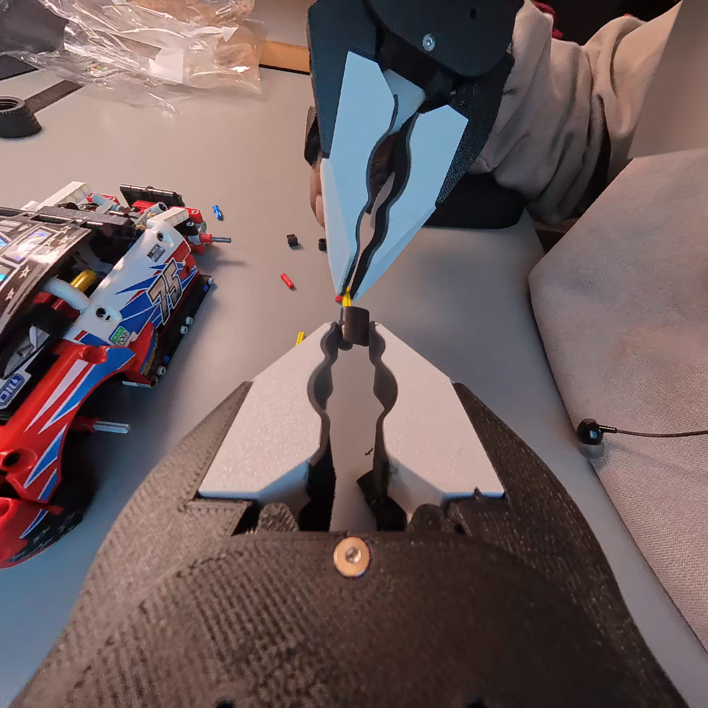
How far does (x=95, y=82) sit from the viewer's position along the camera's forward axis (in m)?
0.384

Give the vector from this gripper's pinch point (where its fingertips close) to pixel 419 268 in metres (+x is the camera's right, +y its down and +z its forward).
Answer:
(0.058, -0.062, 0.112)

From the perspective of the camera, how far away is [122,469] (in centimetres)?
15.3

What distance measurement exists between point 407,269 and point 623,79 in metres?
0.232

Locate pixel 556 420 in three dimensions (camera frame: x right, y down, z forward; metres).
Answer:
(0.133, 0.043, 0.195)

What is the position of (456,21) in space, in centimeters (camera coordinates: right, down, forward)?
(4.4, -14.2, 12.6)

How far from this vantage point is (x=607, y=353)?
0.190 m

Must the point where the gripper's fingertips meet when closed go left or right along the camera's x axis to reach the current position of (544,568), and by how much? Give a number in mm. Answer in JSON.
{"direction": "right", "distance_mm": 34}

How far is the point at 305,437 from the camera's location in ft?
0.250

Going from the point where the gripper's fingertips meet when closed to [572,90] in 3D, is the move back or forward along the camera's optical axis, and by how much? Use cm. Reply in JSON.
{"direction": "forward", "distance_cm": 9.2}

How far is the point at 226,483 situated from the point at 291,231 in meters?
0.257

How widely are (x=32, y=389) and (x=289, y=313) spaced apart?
0.452 feet

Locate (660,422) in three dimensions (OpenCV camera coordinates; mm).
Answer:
(166, 37, 161)

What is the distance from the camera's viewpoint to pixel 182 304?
0.677 feet

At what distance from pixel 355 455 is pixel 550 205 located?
0.327m

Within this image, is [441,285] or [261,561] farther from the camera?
[441,285]

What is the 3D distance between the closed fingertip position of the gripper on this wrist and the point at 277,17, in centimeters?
86.7

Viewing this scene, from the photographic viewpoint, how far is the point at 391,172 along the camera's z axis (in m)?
0.192

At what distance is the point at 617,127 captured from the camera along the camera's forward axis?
25.1cm

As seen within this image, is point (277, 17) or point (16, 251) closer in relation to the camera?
point (16, 251)

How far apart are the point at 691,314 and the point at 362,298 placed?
0.196 metres

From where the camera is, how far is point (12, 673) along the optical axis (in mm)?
111

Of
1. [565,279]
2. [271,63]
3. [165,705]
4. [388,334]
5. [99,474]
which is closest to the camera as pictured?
[165,705]

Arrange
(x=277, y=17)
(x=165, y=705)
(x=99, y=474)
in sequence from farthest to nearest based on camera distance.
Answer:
1. (x=277, y=17)
2. (x=99, y=474)
3. (x=165, y=705)

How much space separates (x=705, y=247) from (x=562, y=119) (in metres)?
0.164

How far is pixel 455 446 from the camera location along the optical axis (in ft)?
0.244

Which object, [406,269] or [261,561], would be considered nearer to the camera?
[261,561]
